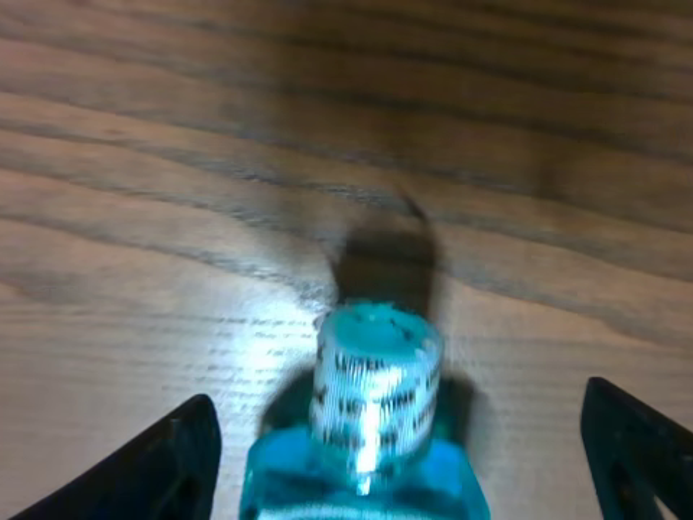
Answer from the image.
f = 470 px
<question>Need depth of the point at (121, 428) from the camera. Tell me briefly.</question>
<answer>Seen from the camera, the point at (121, 428) lies at a depth of 15.4cm.</answer>
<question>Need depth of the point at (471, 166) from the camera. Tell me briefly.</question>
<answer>Seen from the camera, the point at (471, 166) lies at a depth of 12.2cm.</answer>
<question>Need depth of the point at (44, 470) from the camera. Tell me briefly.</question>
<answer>Seen from the camera, the point at (44, 470) lies at a depth of 16.0cm.</answer>
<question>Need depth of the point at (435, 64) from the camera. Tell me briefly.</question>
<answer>Seen from the camera, the point at (435, 64) lies at a depth of 11.6cm.</answer>
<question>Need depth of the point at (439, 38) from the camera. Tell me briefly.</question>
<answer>Seen from the camera, the point at (439, 38) lies at a depth of 11.4cm.</answer>
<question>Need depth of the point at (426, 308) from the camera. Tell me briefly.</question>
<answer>Seen from the camera, the point at (426, 308) lies at a depth of 13.5cm.</answer>
